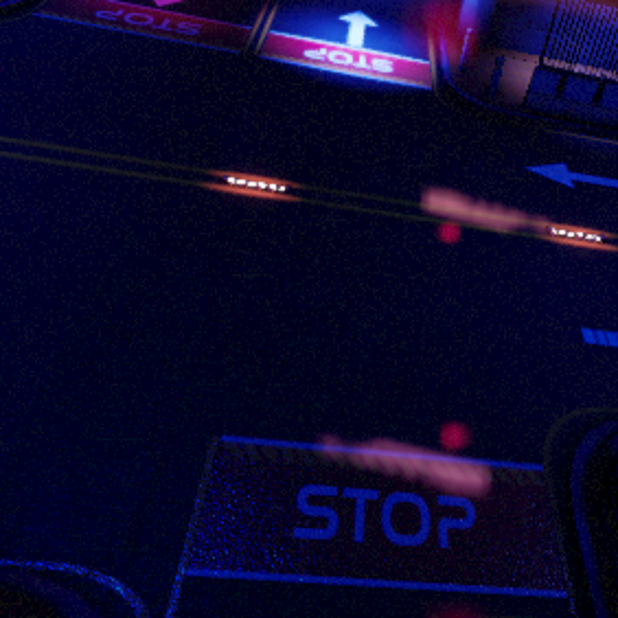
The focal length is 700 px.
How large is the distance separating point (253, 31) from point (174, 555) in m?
15.1

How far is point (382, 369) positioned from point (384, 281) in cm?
205

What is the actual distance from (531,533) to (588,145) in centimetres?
1162

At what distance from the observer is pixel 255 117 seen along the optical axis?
1552 centimetres

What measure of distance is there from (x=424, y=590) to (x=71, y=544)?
369 cm

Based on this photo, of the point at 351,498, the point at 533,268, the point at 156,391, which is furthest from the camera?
the point at 533,268

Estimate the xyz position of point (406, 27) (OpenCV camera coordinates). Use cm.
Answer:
(307, -850, 2115)

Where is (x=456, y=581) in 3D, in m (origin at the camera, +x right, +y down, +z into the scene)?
(1.67, 3.04, 7.58)

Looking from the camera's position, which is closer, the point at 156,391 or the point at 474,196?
the point at 156,391

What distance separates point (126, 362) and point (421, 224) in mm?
5926

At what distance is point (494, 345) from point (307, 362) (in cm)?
293

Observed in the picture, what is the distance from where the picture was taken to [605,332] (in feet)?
36.3

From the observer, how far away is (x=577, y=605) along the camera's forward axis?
7.39 meters

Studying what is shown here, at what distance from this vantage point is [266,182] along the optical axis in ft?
44.5

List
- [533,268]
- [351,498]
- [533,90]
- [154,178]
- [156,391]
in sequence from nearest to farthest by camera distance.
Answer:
1. [351,498]
2. [156,391]
3. [533,268]
4. [154,178]
5. [533,90]

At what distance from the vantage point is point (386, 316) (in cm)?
1092

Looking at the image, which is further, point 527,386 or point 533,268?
point 533,268

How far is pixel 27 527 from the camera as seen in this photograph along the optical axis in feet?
26.1

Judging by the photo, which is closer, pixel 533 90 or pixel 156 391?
pixel 156 391

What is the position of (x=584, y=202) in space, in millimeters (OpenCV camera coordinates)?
(5957, -2304, 14303)

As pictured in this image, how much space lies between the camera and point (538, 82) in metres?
16.8

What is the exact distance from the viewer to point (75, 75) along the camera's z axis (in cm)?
1598

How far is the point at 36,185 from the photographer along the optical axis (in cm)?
1275
